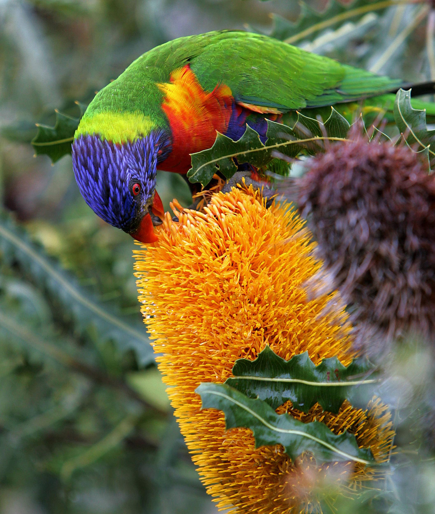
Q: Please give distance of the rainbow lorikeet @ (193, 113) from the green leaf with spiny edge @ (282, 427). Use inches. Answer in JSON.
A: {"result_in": 6.9}
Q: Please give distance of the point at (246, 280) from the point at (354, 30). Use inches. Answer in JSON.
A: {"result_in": 10.6}
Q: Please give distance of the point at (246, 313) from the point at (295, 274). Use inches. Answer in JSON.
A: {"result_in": 1.0}
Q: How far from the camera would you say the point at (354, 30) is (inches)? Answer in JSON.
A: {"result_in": 19.6}
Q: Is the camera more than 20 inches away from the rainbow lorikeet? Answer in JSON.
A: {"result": false}
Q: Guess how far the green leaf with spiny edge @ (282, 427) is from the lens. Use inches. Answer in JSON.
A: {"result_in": 11.4}
